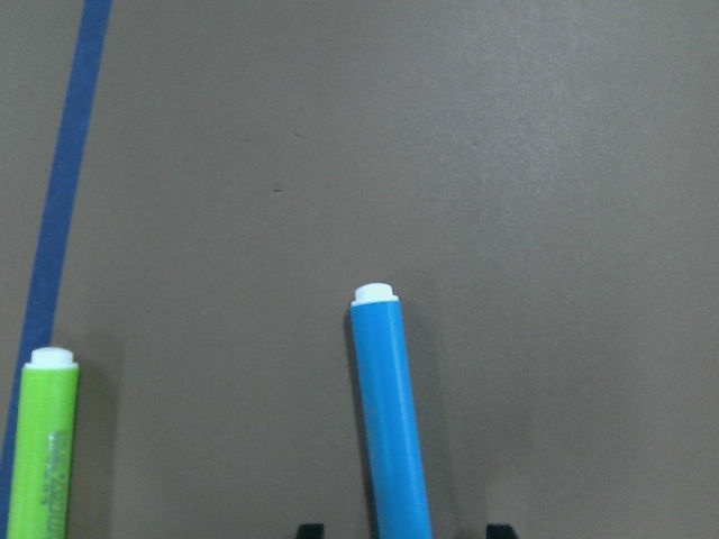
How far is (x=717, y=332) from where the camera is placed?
169 millimetres

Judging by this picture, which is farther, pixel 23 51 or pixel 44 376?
pixel 23 51

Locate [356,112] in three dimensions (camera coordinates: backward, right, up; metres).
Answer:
(-0.182, -0.001, 0.054)

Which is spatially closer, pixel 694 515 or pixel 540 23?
pixel 694 515

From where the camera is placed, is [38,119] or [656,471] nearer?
[656,471]

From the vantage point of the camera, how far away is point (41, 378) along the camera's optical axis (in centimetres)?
15.7

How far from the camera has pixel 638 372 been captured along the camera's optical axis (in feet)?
0.549

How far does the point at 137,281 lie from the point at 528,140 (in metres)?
0.142

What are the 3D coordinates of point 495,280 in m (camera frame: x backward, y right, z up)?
(-0.172, 0.045, -0.004)

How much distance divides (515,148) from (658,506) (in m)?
0.124

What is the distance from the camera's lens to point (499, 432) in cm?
16.5

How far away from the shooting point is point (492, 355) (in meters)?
0.169

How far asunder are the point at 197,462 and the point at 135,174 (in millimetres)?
99

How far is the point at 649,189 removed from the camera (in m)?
0.177

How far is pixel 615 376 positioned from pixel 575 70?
10.7cm

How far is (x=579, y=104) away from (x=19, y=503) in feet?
0.720

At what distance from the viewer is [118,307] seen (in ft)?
0.568

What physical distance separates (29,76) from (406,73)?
0.136 metres

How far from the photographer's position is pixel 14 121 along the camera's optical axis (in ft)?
0.602

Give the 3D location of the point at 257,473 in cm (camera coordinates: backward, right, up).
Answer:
(-16.4, -3.2, -6.5)

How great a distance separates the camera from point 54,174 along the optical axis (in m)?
0.180
